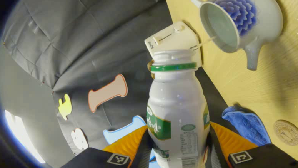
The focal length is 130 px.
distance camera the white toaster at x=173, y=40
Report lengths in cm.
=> 38.8cm
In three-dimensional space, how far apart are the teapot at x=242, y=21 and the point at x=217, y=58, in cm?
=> 30.4cm
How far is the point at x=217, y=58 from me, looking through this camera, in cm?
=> 34.1cm
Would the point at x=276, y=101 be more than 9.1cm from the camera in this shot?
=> Yes
